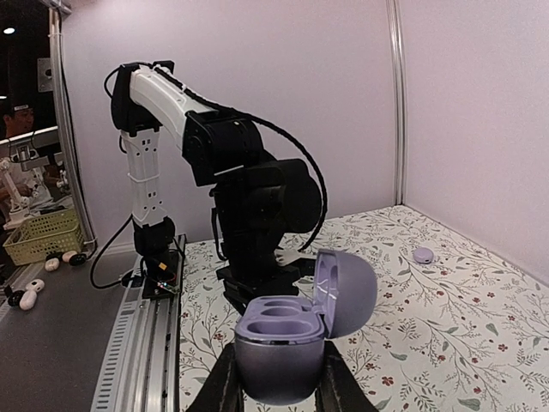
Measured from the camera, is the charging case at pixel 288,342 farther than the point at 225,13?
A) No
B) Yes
A
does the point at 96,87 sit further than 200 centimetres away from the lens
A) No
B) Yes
A
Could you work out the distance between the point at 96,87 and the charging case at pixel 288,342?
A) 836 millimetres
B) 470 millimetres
A
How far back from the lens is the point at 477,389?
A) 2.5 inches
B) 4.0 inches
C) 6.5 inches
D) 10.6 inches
D
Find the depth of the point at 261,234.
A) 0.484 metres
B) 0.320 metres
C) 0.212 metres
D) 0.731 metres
B
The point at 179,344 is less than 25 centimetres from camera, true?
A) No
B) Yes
A
